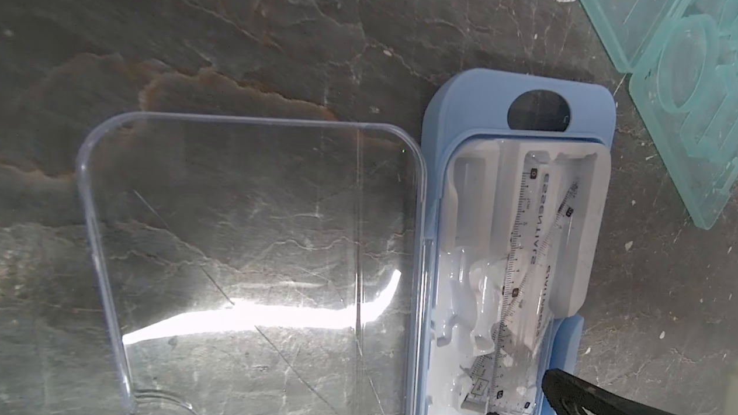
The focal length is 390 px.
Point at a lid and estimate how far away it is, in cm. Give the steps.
Pixel: (253, 218)
Edges: (110, 337), (416, 347)
Span in the image = sqrt((416 - 110)**2 + (347 - 337)**2) = 306 px
Actual span ~ 11.4 cm
Distance from the camera = focal length * actual span / span in the image = 390 * 11.4 / 306 = 14.5 cm
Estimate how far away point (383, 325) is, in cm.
17.3
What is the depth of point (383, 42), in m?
0.14
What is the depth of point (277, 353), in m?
0.15
